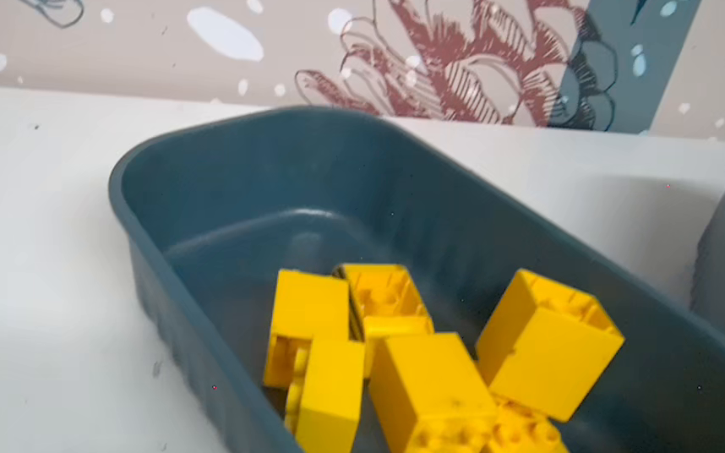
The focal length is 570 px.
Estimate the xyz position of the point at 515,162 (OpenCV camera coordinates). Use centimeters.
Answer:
(10.5, -4.3, 46.8)

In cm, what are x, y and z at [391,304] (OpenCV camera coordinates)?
(1.1, 3.5, 27.8)

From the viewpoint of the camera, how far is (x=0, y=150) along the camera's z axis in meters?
0.344

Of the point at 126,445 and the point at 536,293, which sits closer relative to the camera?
the point at 126,445

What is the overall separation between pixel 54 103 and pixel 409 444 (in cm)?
35.8

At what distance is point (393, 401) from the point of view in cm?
23.3

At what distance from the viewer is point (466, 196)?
0.296 meters

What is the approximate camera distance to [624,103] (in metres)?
0.552

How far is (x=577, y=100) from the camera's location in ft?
1.781

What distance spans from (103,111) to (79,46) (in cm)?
6.0

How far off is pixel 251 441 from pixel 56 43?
37.7 centimetres

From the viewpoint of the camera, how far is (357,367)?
0.203 metres

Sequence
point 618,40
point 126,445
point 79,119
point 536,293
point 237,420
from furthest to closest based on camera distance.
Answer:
1. point 618,40
2. point 79,119
3. point 536,293
4. point 126,445
5. point 237,420

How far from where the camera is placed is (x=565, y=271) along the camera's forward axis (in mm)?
267

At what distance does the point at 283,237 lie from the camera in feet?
1.080

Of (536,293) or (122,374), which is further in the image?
(536,293)

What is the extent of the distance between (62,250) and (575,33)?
0.424 meters

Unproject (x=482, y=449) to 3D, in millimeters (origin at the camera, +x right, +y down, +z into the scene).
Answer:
(44, 83, 243)

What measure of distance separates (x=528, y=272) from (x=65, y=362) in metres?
0.200

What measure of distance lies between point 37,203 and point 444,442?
256 millimetres

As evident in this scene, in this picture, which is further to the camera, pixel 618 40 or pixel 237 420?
pixel 618 40

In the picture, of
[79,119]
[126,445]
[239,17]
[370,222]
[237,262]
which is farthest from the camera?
[239,17]

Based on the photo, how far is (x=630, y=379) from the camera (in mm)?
253
